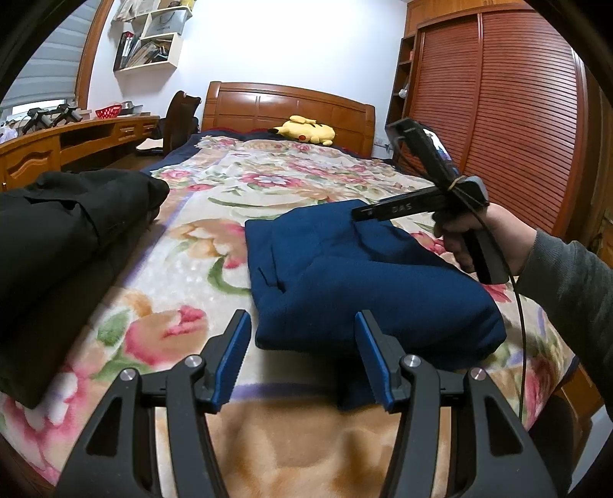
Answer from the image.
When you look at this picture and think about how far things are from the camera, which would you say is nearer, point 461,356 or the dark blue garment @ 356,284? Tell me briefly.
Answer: The dark blue garment @ 356,284 is closer.
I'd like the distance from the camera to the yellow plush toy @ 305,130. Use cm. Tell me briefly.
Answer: It's 155 cm away.
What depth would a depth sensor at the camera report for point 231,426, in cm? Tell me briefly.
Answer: 11 cm from the camera.
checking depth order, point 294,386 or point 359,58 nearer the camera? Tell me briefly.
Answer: Pretty sure it's point 294,386.
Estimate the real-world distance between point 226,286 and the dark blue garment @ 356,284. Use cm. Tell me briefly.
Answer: 18 cm
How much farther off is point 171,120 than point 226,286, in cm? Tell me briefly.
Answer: Looks like 66 cm.
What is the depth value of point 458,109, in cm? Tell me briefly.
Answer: It's 101 cm away.
